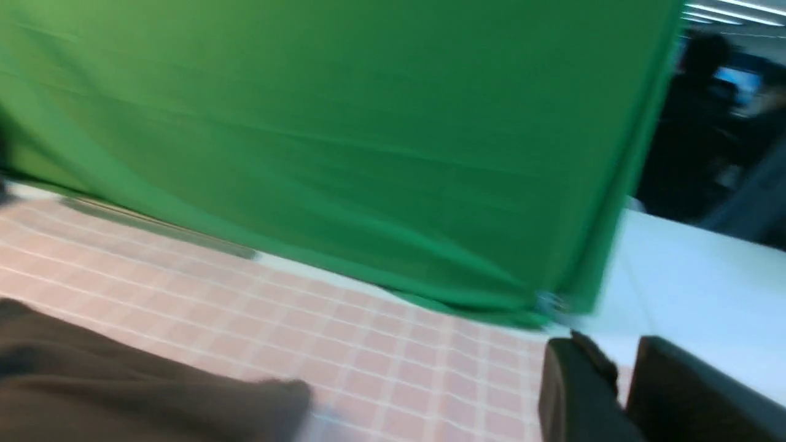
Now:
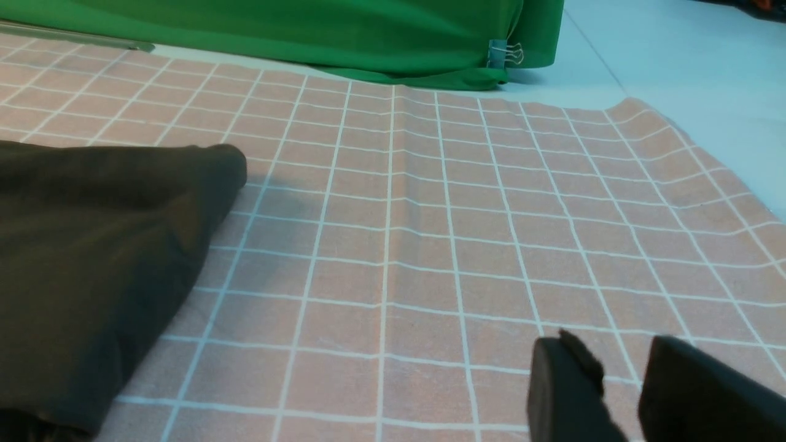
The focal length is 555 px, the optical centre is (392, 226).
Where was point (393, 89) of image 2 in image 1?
[449, 321]
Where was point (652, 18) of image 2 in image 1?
[702, 260]
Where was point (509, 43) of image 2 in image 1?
[556, 293]
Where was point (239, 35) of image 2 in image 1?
[328, 255]
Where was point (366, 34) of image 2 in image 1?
[432, 270]
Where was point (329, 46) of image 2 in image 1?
[400, 274]
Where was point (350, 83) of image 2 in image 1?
[413, 311]
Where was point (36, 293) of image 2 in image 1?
out of view
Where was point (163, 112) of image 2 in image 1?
[257, 326]
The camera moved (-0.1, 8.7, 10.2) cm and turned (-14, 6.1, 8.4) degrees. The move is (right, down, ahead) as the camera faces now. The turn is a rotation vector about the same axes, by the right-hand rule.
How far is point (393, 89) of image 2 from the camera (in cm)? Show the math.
In image 1: (449, 321)
Lens distortion: small
Without the rotation = (449, 321) rotated by (14, -6.1, -8.4) degrees = (393, 180)
Parallax in y = 180 - 89 = 91 px
Pixels from centre = 180 - 226 = -46 px
Depth = (focal length * move down - pixels from centre * move ahead) / parallax = (555 * 8.7 - (-46) * 10.2) / 91 = (4828.5 - (-469.2)) / 91 = 5297.7 / 91 = 58.2 cm
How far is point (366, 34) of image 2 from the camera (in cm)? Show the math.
In image 1: (432, 270)
Lens distortion: small
Without the rotation = (432, 270) rotated by (14, -6.1, -8.4) degrees = (369, 132)
Parallax in y = 132 - 34 = 98 px
Pixels from centre = 132 - 226 = -94 px
Depth = (focal length * move down - pixels from centre * move ahead) / parallax = (555 * 8.7 - (-94) * 10.2) / 98 = (4828.5 - (-958.8)) / 98 = 5787.3 / 98 = 59.1 cm
